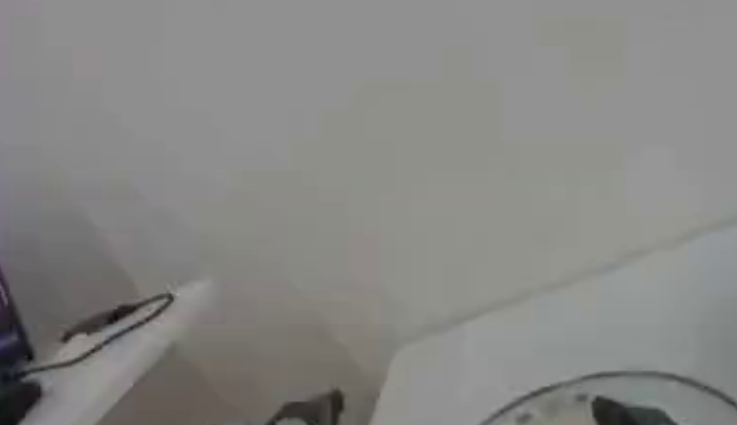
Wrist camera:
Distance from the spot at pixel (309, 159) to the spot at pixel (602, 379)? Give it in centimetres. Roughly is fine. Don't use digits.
forty-two centimetres
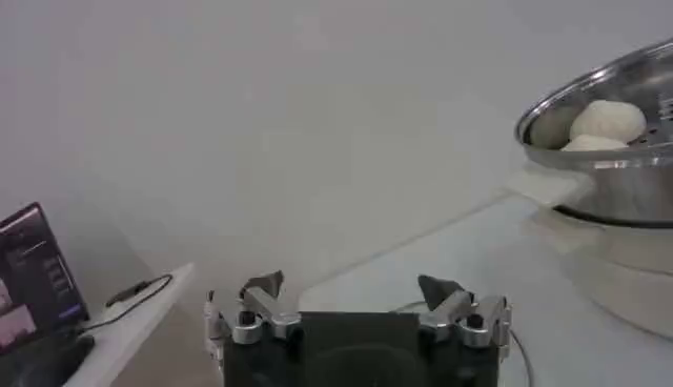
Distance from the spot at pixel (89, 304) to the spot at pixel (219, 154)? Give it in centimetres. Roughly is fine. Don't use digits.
fifty-four centimetres
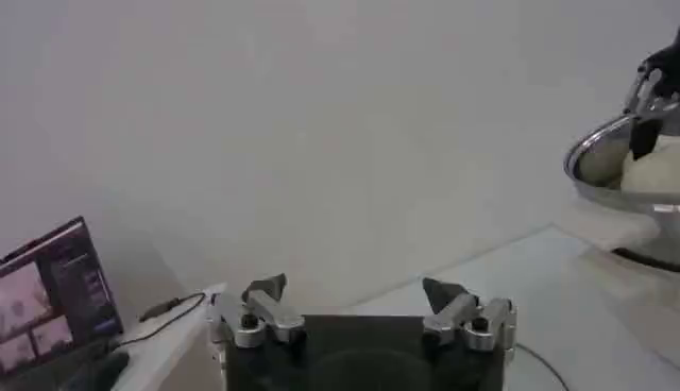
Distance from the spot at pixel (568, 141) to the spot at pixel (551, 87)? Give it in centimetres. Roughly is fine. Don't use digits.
eleven centimetres
